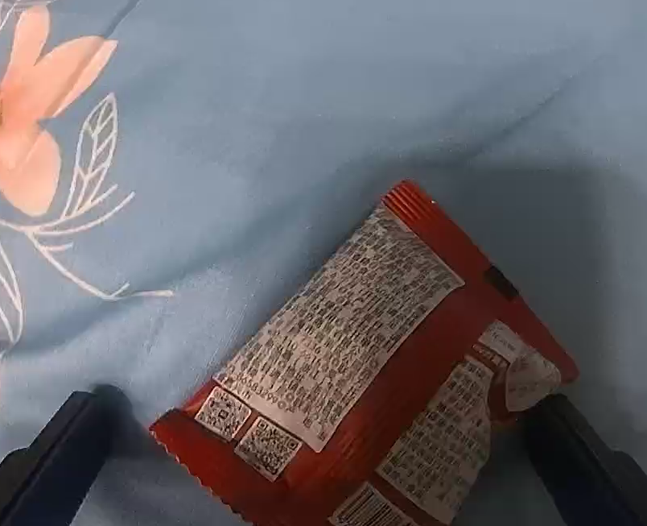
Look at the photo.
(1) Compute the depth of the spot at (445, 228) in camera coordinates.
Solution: 10.7 cm from the camera.
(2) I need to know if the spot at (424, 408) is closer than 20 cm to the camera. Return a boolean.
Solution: True
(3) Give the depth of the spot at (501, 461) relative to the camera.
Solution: It's about 9.8 cm away.
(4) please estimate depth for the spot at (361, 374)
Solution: 9.4 cm or so.
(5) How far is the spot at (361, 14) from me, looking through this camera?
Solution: 13.9 cm from the camera.
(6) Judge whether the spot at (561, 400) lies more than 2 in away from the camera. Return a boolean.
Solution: True
